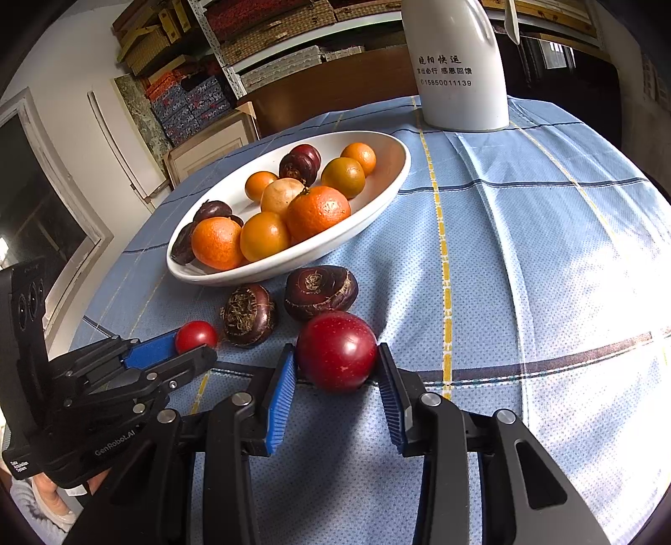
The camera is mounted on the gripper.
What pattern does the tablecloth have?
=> Blue with dark and yellow stripes that cross
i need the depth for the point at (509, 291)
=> 12.6 cm
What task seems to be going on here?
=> Grippers seem to be picking up round red fruits from the table, perhaps to sort them or put them in the dish.
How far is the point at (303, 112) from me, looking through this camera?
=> 97.1 cm
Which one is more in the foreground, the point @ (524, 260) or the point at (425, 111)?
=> The point @ (524, 260)
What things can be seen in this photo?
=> Grippers, oval dish, various fruits, water chestnuts, bottle, tablecloth, shelves, boxes
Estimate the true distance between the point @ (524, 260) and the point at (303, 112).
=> 116.7 cm
